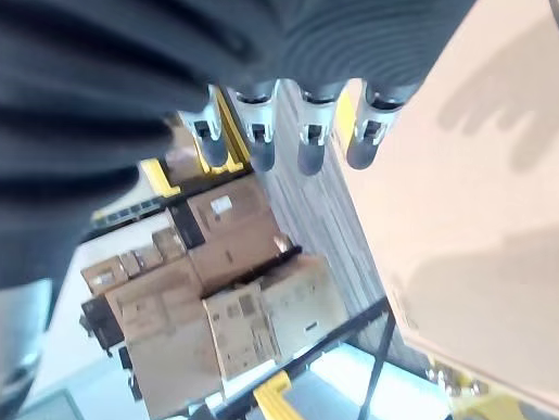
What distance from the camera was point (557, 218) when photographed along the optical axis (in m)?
0.233

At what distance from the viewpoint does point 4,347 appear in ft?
0.243

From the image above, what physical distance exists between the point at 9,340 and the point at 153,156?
5.4 cm

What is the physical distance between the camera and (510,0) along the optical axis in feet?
0.672

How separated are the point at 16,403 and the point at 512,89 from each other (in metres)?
0.286

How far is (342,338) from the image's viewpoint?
0.918 m

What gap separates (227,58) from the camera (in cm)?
6.5

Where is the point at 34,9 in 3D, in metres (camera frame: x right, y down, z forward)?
(-0.030, -0.024, 0.041)

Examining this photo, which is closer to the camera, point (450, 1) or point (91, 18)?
point (91, 18)

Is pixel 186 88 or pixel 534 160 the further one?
pixel 534 160

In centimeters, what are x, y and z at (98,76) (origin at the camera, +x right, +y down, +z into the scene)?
(-2.5, -1.9, 4.7)

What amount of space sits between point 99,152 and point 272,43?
0.041 m

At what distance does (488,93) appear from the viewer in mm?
236

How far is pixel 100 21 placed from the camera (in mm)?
45

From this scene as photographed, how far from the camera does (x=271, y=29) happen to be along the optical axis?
0.065 meters

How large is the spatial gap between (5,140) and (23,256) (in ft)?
0.078

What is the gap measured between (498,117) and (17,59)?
26.8cm

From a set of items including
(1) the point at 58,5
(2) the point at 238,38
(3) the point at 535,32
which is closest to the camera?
(1) the point at 58,5

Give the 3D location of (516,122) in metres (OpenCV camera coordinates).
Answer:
(0.152, -0.056, 0.230)

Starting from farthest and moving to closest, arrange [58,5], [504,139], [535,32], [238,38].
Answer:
1. [504,139]
2. [535,32]
3. [238,38]
4. [58,5]

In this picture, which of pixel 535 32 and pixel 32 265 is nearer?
pixel 32 265

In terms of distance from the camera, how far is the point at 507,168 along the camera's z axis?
0.805 feet

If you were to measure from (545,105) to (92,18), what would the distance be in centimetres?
25.2
